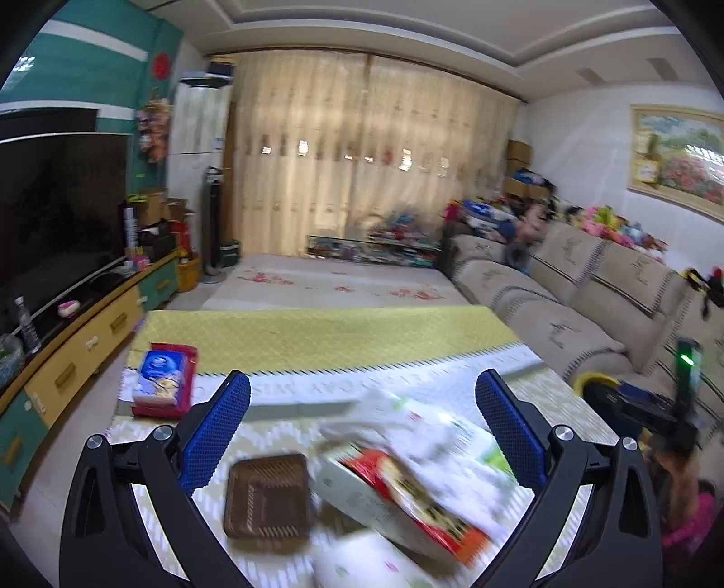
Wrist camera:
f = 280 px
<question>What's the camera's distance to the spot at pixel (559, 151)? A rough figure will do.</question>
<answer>189 cm</answer>
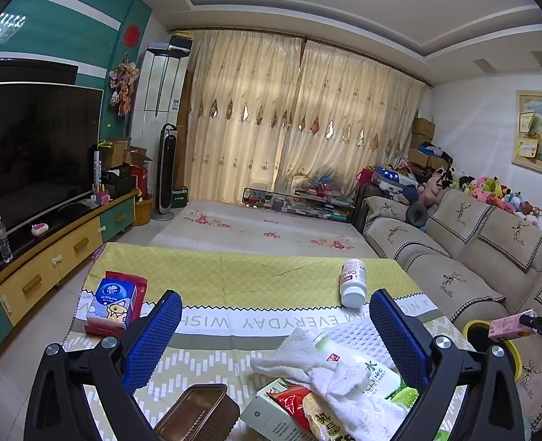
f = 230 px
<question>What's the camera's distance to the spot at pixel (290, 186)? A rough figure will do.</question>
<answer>287 cm</answer>
